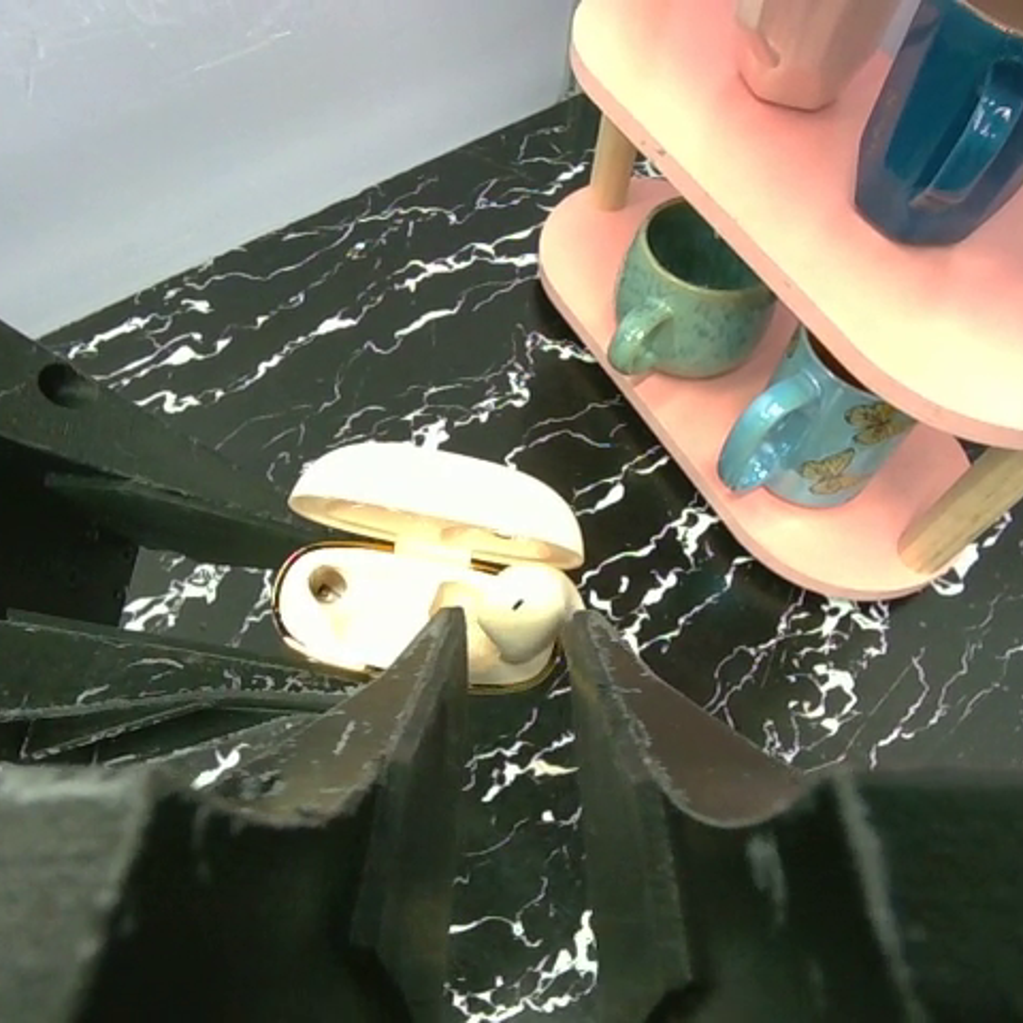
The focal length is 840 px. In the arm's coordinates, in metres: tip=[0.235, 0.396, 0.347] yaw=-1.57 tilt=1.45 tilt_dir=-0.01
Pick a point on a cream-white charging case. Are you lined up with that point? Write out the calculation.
Cream-white charging case: pixel (444, 516)
Spot straight below the gripper: (511, 629)
Offset right in the image ≈ -0.012 m
Offset up in the image ≈ 0.014 m
Image right, in the arm's axes = (cos(yaw), sin(yaw)) = (cos(-1.57), sin(-1.57)) = (0.001, -1.000)
Image up, in the arm's axes = (-sin(yaw), cos(yaw)) = (1.000, 0.001)
Move = offset right * image right + offset up * image up = -0.012 * (0.001, -1.000) + 0.014 * (1.000, 0.001) = (0.014, 0.012) m
Target = tip + move = (0.235, 0.396) + (0.014, 0.012) = (0.249, 0.408) m
Distance to move = sqrt(0.014^2 + 0.012^2) = 0.018 m
Lined up (within 0.02 m)? 0.018 < 0.02, so yes
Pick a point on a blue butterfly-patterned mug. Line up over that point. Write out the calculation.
Blue butterfly-patterned mug: pixel (815, 437)
Spot straight below the gripper: (511, 629)
Offset right in the image ≈ 0.180 m
Offset up in the image ≈ 0.227 m
Image right, in the arm's axes = (cos(yaw), sin(yaw)) = (cos(-1.57), sin(-1.57)) = (0.001, -1.000)
Image up, in the arm's axes = (-sin(yaw), cos(yaw)) = (1.000, 0.001)
Move = offset right * image right + offset up * image up = 0.180 * (0.001, -1.000) + 0.227 * (1.000, 0.001) = (0.227, -0.180) m
Target = tip + move = (0.235, 0.396) + (0.227, -0.180) = (0.462, 0.216) m
Distance to move = sqrt(0.227^2 + (-0.180)^2) = 0.290 m
Lined up before moving (within 0.02 m)? 0.290 >= 0.02, so no
